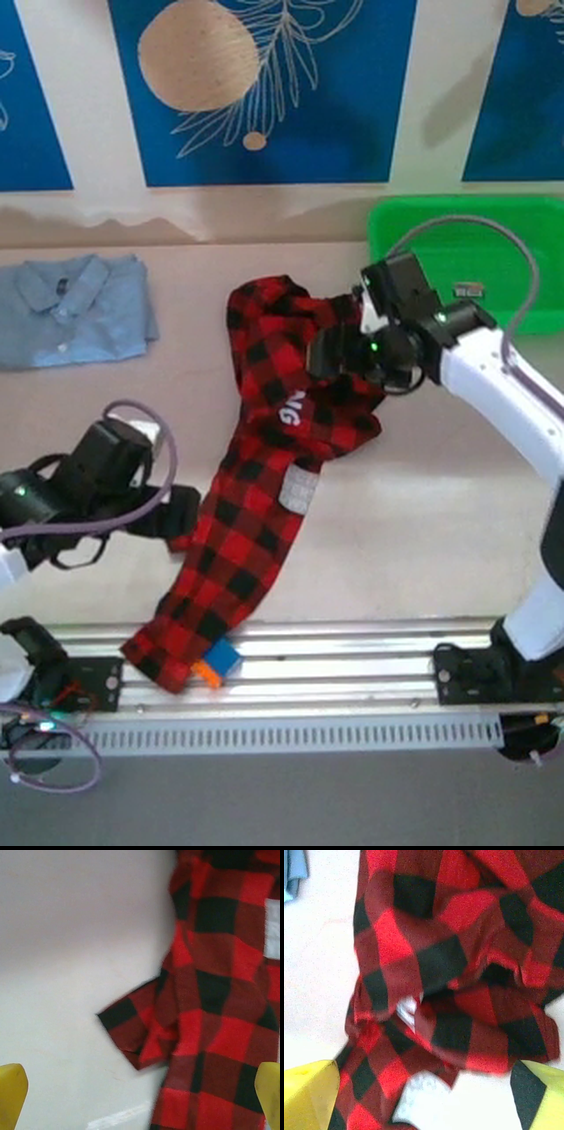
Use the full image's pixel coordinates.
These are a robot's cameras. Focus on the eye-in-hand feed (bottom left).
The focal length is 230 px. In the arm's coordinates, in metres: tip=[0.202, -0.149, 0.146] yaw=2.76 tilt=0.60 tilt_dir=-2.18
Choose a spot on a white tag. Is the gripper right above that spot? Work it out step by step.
White tag: pixel (276, 928)
Going straight down, the gripper lands at: (120, 1044)
Error right in the picture ≈ 0.176 m
Error up in the picture ≈ 0.122 m
Picture right, in the arm's axes = (cos(yaw), sin(yaw)) = (cos(2.76), sin(2.76)) = (-0.928, 0.372)
Picture up, in the arm's axes = (-sin(yaw), cos(yaw)) = (-0.372, -0.928)
Move = error right × picture right + error up × picture up = 0.176 × (-0.928, 0.372) + 0.122 × (-0.372, -0.928) = (-0.209, -0.048) m
Goal = tip + move = (0.202, -0.149) + (-0.209, -0.048) = (-0.007, -0.197) m
Length of the move = √((-0.209)² + (-0.048)²) = 0.214 m
Lined up (within 0.02 m)? 0.214 ≥ 0.02, so no
